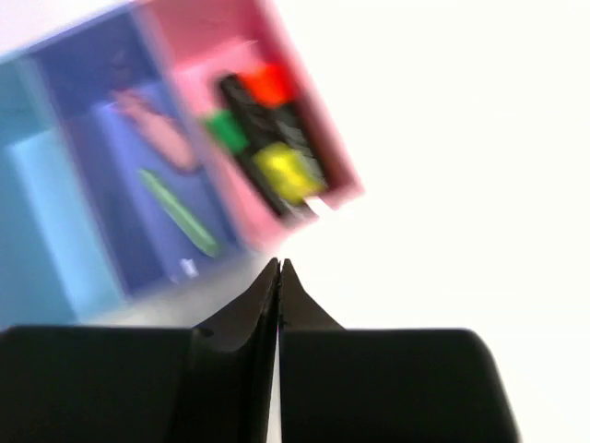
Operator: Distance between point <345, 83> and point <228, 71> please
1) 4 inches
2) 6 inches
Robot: 1
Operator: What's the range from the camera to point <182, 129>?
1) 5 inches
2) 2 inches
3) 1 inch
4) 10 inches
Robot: 4
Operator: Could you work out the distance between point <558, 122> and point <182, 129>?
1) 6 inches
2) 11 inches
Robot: 2
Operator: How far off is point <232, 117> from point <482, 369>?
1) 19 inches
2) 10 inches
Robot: 2
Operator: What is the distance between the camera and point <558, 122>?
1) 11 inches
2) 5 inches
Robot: 1
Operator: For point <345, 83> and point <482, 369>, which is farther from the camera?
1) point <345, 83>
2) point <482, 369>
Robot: 1
